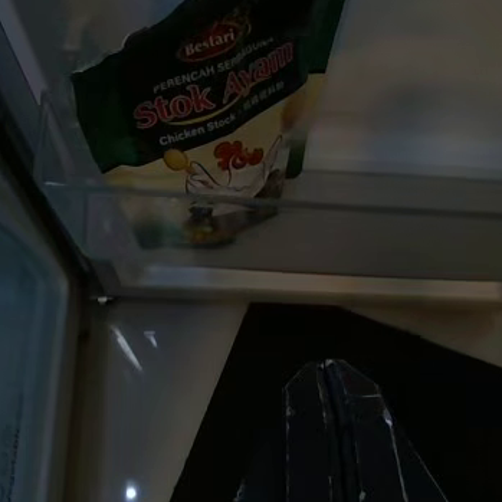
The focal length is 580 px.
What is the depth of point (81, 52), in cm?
33.7
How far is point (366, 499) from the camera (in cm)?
7.1
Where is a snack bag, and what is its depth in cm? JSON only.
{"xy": [197, 111], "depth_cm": 29.2}
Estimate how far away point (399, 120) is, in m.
0.40
